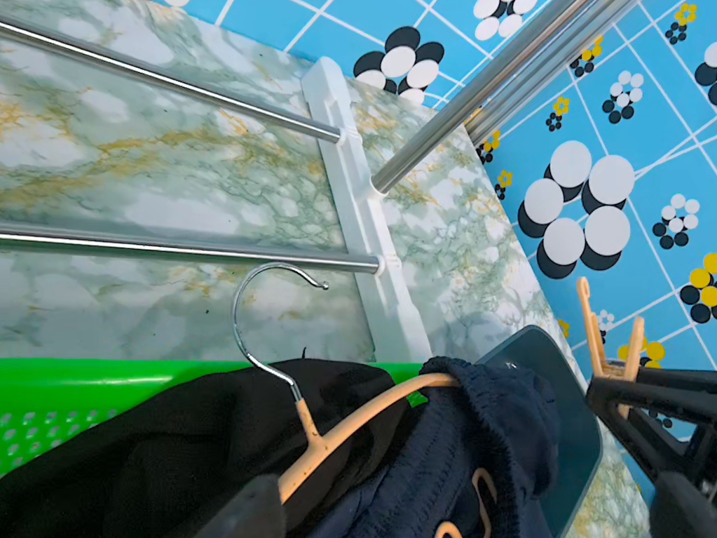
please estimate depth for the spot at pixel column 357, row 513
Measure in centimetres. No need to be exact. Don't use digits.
twenty-four centimetres
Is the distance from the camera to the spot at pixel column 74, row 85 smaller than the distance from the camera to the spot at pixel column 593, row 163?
yes
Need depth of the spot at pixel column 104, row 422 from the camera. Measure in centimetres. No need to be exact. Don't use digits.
twenty-six centimetres
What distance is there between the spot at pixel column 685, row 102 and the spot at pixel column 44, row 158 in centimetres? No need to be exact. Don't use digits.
seventy-seven centimetres
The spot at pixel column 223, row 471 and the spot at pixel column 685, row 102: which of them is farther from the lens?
the spot at pixel column 685, row 102
